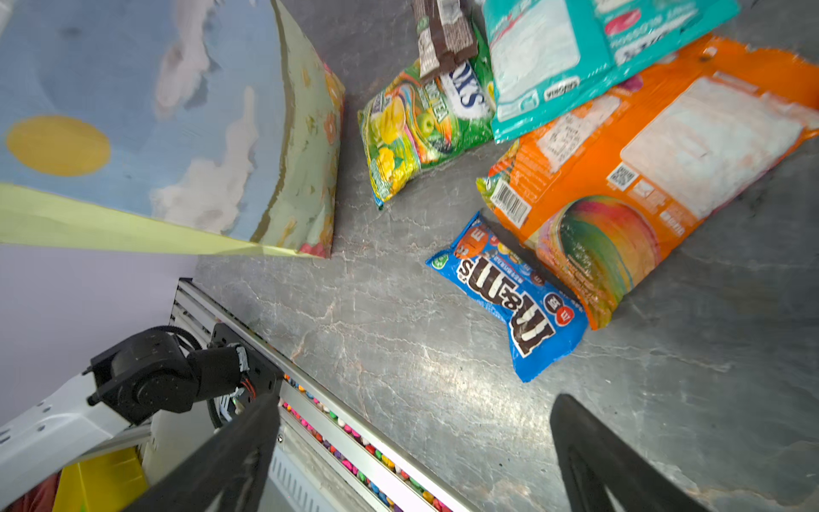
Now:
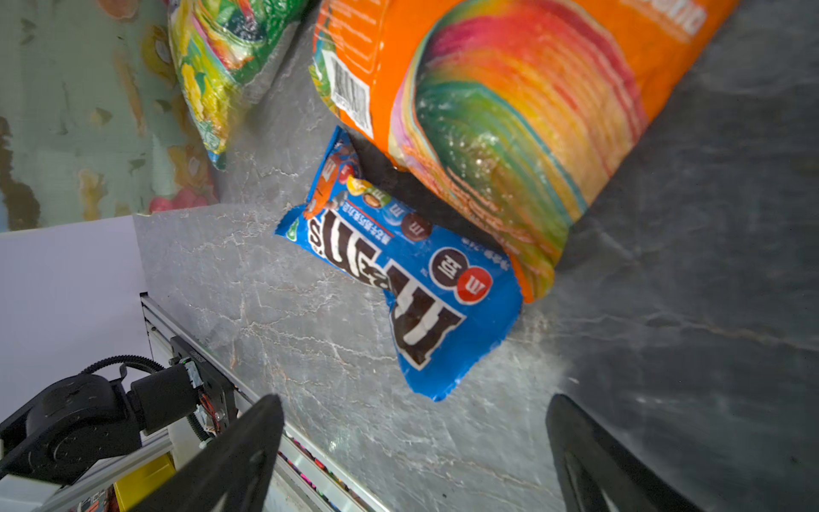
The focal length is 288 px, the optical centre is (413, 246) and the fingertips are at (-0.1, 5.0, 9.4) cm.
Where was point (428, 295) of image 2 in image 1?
[542, 314]
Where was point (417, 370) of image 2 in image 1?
[522, 357]
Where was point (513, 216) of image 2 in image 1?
[600, 284]
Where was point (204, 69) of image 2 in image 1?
[404, 156]
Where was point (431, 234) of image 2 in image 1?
[544, 284]
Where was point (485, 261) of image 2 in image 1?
[571, 305]
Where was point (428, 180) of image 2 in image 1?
[549, 257]
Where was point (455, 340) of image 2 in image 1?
[547, 344]
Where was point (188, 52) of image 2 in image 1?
[393, 143]
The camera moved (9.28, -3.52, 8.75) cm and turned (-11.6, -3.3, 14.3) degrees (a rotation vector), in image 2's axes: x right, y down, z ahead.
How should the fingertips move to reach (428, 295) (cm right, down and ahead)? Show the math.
In image 1: (542, 314)
Lens distortion: small
Without the rotation = (542, 314) rotated by (11.6, 3.3, -14.3) degrees = (566, 220)
Parallax in x = 566 - 428 = 138 px
Pixels from centre = 566 - 413 = 153 px
Depth = (focal length · move right - pixels from centre · move ahead) / parallax = (288 · 9.28 - 153 · 8.75) / 138 = (2672.64 - 1338.75) / 138 = 1333.89 / 138 = 9.7 cm
Right of the camera = (x - centre x) · depth / focal length = (428 - 413) · 9.7 / 288 = 0.5 cm
Down from the camera = (y - centre y) · depth / focal length = (295 - 246) · 9.7 / 288 = 1.7 cm
From the fingertips = (right, down, depth) - fingertips = (0.5, 1.7, 9.7) - (-0.1, 5.0, 9.4) = (0.6, -3.3, 0.3) cm
Between the fingers? no
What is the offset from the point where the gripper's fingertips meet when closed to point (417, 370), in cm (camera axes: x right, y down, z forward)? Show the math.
In image 1: (522, 357)
Lens distortion: small
Without the rotation = (522, 357) rotated by (11.6, 3.3, -14.3) degrees = (552, 265)
Parallax in x = 552 - 417 = 135 px
Pixels from centre = 552 - 413 = 139 px
Depth = (focal length · move right - pixels from centre · move ahead) / parallax = (288 · 9.28 - 139 · 8.75) / 135 = (2672.64 - 1216.25) / 135 = 1456.39 / 135 = 10.8 cm
Right of the camera ≈ 0.1 cm
Down from the camera ≈ 4.3 cm
From the fingertips = (right, down, depth) - fingertips = (0.1, 4.3, 10.8) - (-0.1, 5.0, 9.4) = (0.2, -0.7, 1.4) cm
Between the fingers? maybe
